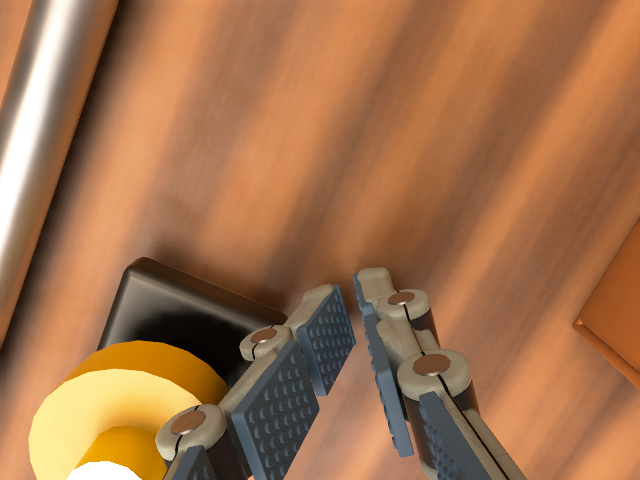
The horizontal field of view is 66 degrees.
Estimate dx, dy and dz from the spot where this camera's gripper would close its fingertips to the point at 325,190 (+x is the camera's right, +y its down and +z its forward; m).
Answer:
(-0.002, -0.050, 0.011)

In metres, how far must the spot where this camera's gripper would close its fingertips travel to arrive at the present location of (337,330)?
0.003

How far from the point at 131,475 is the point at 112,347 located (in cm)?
3.7

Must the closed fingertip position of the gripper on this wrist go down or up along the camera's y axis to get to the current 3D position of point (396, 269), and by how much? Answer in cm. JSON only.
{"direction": "up", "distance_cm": 2.1}

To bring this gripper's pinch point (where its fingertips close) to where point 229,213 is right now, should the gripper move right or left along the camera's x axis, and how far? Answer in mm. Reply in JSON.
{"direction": "left", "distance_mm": 37}

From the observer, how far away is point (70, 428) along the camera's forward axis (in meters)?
0.13

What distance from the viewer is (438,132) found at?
0.17m

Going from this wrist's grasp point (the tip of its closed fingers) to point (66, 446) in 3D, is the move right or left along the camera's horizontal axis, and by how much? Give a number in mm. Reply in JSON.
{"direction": "left", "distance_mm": 74}

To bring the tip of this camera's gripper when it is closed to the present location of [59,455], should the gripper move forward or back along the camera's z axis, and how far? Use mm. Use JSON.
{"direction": "back", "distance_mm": 32}

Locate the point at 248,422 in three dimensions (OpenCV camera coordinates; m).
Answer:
(-0.016, 0.042, 0.113)

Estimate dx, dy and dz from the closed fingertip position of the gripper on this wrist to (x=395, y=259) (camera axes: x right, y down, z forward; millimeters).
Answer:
(25, -25, 17)

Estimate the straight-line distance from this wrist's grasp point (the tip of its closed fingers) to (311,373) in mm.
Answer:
19

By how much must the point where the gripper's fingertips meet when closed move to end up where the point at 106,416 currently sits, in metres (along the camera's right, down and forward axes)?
(-0.061, 0.016, -0.036)

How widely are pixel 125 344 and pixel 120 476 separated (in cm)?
3.6

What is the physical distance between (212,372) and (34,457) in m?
0.05

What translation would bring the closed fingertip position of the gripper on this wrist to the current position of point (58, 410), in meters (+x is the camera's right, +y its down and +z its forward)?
(-0.074, 0.014, -0.036)

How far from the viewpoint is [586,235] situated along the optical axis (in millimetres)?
180

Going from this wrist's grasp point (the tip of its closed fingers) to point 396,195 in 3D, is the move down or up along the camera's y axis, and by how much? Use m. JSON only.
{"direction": "up", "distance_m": 0.048}

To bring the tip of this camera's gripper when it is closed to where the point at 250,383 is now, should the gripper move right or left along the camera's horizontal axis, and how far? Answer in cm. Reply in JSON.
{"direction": "left", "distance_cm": 2.2}

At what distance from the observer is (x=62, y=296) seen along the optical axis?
0.628ft
